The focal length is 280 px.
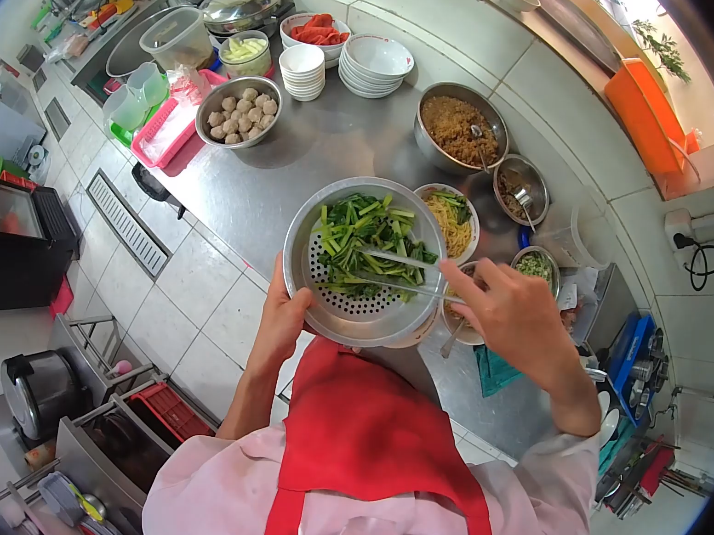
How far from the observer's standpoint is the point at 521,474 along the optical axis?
0.248 m

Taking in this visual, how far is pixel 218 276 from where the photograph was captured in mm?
1419

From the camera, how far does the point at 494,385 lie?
57.7cm

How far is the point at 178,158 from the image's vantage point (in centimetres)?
55.0

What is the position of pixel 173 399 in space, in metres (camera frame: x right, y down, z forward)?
(-0.970, 0.710, 1.152)

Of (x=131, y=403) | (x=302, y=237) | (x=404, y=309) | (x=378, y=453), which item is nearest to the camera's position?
(x=378, y=453)

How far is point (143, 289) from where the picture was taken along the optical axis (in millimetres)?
1378

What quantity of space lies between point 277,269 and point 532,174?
666 mm

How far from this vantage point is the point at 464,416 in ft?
1.908

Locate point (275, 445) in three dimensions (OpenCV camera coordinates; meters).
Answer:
(-0.081, 0.183, 0.238)

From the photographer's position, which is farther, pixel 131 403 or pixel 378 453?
pixel 131 403

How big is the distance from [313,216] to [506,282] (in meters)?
0.252

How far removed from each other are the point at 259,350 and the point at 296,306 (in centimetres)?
6.9

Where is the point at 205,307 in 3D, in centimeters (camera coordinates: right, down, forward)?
(-83.2, 22.3, 139.1)

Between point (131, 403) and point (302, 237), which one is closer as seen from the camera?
point (302, 237)

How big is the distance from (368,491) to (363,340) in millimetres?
207

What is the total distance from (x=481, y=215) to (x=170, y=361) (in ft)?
5.762

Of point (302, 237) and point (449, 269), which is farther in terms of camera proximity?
point (302, 237)

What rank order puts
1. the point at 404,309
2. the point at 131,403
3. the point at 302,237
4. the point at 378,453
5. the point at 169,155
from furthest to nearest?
1. the point at 131,403
2. the point at 169,155
3. the point at 404,309
4. the point at 302,237
5. the point at 378,453

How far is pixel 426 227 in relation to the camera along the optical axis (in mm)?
395

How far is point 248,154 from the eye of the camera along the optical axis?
56.4 cm

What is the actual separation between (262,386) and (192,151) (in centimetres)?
56.5

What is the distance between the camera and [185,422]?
3.520 feet
